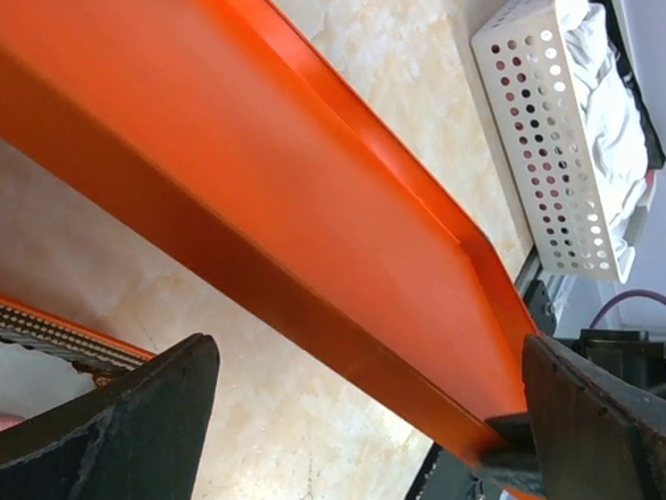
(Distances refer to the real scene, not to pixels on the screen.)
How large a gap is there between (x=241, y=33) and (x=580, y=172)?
37.1cm

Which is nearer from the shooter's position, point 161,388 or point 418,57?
point 161,388

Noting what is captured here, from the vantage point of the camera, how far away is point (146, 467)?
10.4 cm

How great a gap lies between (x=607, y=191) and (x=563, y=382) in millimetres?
477

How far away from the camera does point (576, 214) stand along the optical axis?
1.782 feet

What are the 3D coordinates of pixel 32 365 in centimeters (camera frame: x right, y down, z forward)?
(-11.2, 4.3, 21.7)

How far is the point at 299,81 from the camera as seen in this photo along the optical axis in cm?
28.9

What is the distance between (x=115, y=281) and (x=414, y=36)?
0.302 metres

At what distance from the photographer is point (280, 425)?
32.7 cm

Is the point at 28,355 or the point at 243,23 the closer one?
the point at 28,355

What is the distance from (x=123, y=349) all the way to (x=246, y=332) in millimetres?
109

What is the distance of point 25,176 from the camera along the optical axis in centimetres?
23.3

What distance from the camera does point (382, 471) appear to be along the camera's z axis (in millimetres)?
396

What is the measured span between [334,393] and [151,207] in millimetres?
276

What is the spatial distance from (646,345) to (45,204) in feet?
1.379

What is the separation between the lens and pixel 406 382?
135 millimetres

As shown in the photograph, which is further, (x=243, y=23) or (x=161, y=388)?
(x=243, y=23)

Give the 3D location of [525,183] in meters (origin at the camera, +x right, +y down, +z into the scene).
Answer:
(0.191, -0.066, 0.557)

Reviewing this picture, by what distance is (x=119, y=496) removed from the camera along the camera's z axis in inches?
3.69

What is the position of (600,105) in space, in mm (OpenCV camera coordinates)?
(245, -132, 512)

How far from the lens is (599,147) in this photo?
513mm

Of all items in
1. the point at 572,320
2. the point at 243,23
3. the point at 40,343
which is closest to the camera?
the point at 40,343

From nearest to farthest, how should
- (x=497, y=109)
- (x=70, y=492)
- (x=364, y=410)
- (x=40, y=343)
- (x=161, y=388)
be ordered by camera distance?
1. (x=70, y=492)
2. (x=161, y=388)
3. (x=40, y=343)
4. (x=364, y=410)
5. (x=497, y=109)
